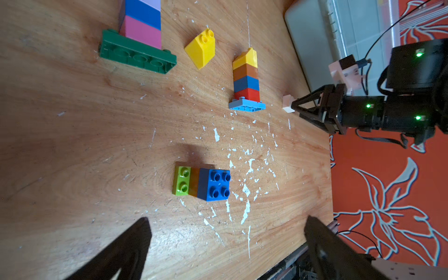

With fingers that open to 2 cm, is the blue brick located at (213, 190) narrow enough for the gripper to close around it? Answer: nope
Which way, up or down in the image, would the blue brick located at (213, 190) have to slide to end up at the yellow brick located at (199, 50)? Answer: up
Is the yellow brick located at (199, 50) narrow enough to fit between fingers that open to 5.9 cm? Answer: yep
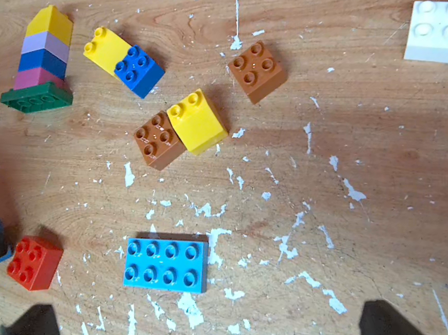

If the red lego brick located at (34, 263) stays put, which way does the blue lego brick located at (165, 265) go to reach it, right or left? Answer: left
